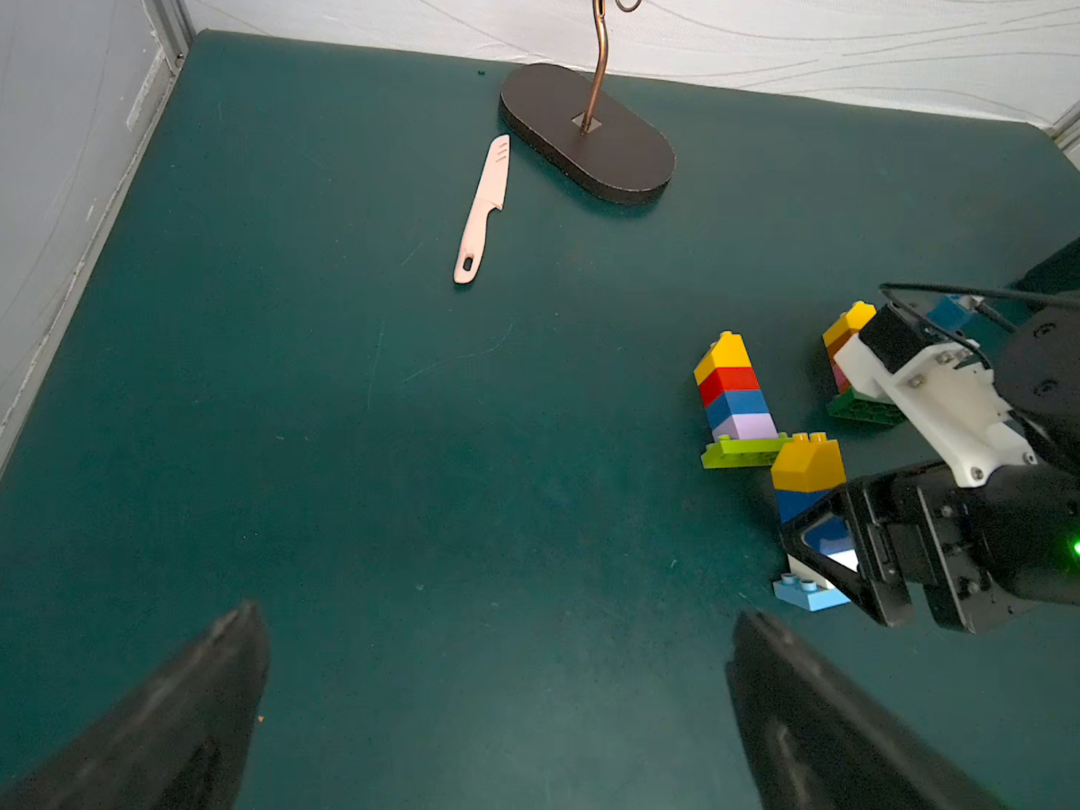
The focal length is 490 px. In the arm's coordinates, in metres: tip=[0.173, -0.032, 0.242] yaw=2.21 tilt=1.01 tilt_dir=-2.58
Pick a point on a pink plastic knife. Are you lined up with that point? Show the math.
Pink plastic knife: at (489, 195)
Where the gripper would land, going straight down: (451, 665)
Offset right in the image: about 0.018 m
Offset up in the image: about 0.376 m
Image right, in the arm's axes = (cos(yaw), sin(yaw)) = (cos(2.21), sin(2.21)) = (-0.597, 0.803)
Image up, in the arm's axes = (-sin(yaw), cos(yaw)) = (-0.803, -0.597)
Move = offset right * image right + offset up * image up = 0.018 * (-0.597, 0.803) + 0.376 * (-0.803, -0.597) = (-0.313, -0.210) m
New position = tip + move = (0.173, -0.032) + (-0.313, -0.210) = (-0.140, -0.242) m
Distance to move = sqrt((-0.313)^2 + (-0.210)^2) = 0.377 m
Lined up (within 0.02 m)? 0.377 >= 0.02, so no
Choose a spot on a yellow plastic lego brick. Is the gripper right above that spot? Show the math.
Yellow plastic lego brick: at (807, 469)
Where the gripper would land, going straight down: (451, 665)
Offset right in the image: about 0.224 m
Offset up in the image: about 0.103 m
Image right, in the arm's axes = (cos(yaw), sin(yaw)) = (cos(2.21), sin(2.21)) = (-0.597, 0.803)
Image up, in the arm's axes = (-sin(yaw), cos(yaw)) = (-0.803, -0.597)
Move = offset right * image right + offset up * image up = 0.224 * (-0.597, 0.803) + 0.103 * (-0.803, -0.597) = (-0.216, 0.118) m
New position = tip + move = (0.173, -0.032) + (-0.216, 0.118) = (-0.043, 0.086) m
Distance to move = sqrt((-0.216)^2 + 0.118^2) = 0.246 m
Lined up (within 0.02 m)? 0.246 >= 0.02, so no
